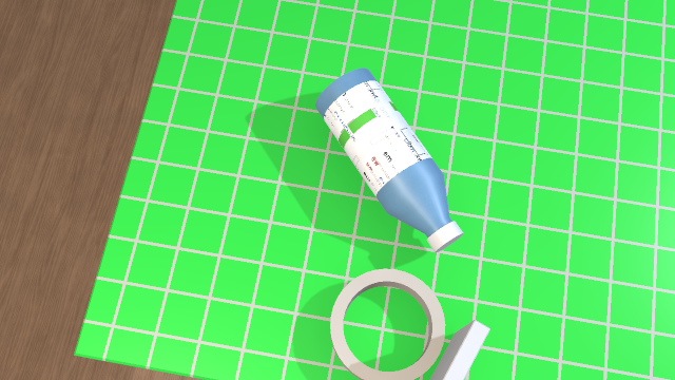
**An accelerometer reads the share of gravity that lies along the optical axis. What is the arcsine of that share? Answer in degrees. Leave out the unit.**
72

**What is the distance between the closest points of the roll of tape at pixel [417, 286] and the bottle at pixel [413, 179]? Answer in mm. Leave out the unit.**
27

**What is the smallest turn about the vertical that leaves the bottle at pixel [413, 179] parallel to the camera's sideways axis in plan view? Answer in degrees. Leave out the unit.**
58

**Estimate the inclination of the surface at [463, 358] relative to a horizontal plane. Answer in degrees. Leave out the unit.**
1

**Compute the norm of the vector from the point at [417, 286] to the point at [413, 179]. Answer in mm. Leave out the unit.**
92

